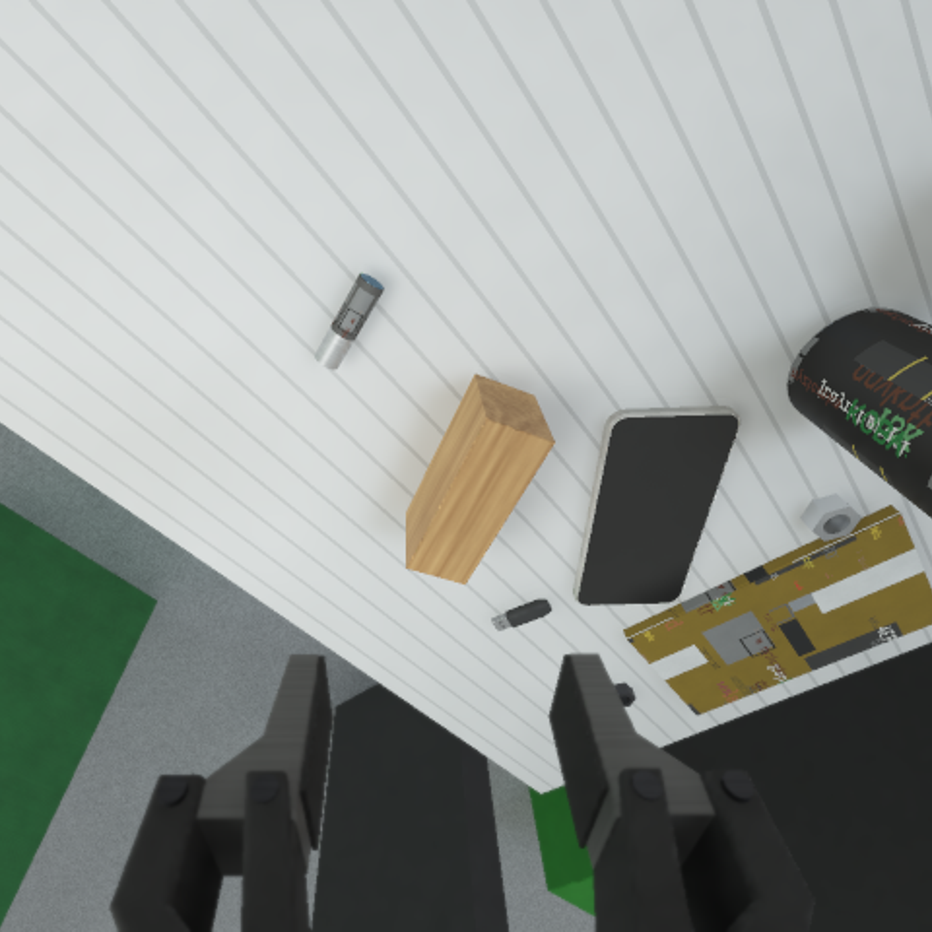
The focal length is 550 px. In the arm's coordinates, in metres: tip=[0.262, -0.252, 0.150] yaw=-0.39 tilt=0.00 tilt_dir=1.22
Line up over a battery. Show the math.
Battery: pixel (348, 321)
Spot straight below the gripper: (418, 337)
Error right in the image ≈ -0.036 m
Error up in the image ≈ 0.014 m
Image right, in the arm's axes = (cos(yaw), sin(yaw)) = (cos(-0.39), sin(-0.39)) = (0.925, -0.380)
Image up, in the arm's axes = (-sin(yaw), cos(yaw)) = (0.380, 0.925)
Move = error right · image right + error up · image up = -0.036 · (0.925, -0.380) + 0.014 · (0.380, 0.925) = (-0.028, 0.027) m
Goal = tip + move = (0.262, -0.252) + (-0.028, 0.027) = (0.234, -0.225) m
Distance to move = √((-0.028)² + 0.027²) = 0.039 m
Lined up before the move (within 0.02 m)? 0.039 ≥ 0.02, so no
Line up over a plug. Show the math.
Plug: pixel (521, 614)
Spot straight below the gripper: (418, 337)
Error right in the image ≈ 0.078 m
Error up in the image ≈ -0.210 m
Image right, in the arm's axes = (cos(yaw), sin(yaw)) = (cos(-0.39), sin(-0.39)) = (0.925, -0.380)
Image up, in the arm's axes = (-sin(yaw), cos(yaw)) = (0.380, 0.925)
Move = error right · image right + error up · image up = 0.078 · (0.925, -0.380) + (-0.210) · (0.380, 0.925) = (-0.008, -0.224) m
Goal = tip + move = (0.262, -0.252) + (-0.008, -0.224) = (0.254, -0.476) m
Distance to move = √((-0.008)² + (-0.224)²) = 0.224 m
Lined up before the move (within 0.02 m)? 0.224 ≥ 0.02, so no
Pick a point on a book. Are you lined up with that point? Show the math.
Book: pixel (791, 614)
Spot straight below the gripper: (418, 337)
Error right in the image ≈ 0.277 m
Error up in the image ≈ -0.211 m
Image right, in the arm's axes = (cos(yaw), sin(yaw)) = (cos(-0.39), sin(-0.39)) = (0.925, -0.380)
Image up, in the arm's axes = (-sin(yaw), cos(yaw)) = (0.380, 0.925)
Move = error right · image right + error up · image up = 0.277 · (0.925, -0.380) + (-0.211) · (0.380, 0.925) = (0.176, -0.300) m
Goal = tip + move = (0.262, -0.252) + (0.176, -0.300) = (0.438, -0.552) m
Distance to move = √(0.176² + (-0.300)²) = 0.348 m
Lined up (within 0.02 m)? 0.348 ≥ 0.02, so no
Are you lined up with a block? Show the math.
Block: pixel (474, 478)
Spot straight below the gripper: (418, 337)
Error right in the image ≈ 0.027 m
Error up in the image ≈ -0.056 m
Image right, in the arm's axes = (cos(yaw), sin(yaw)) = (cos(-0.39), sin(-0.39)) = (0.925, -0.380)
Image up, in the arm's axes = (-sin(yaw), cos(yaw)) = (0.380, 0.925)
Move = error right · image right + error up · image up = 0.027 · (0.925, -0.380) + (-0.056) · (0.380, 0.925) = (0.004, -0.062) m
Goal = tip + move = (0.262, -0.252) + (0.004, -0.062) = (0.266, -0.314) m
Distance to move = √(0.004² + (-0.062)²) = 0.062 m
Lined up (within 0.02 m)? 0.062 ≥ 0.02, so no
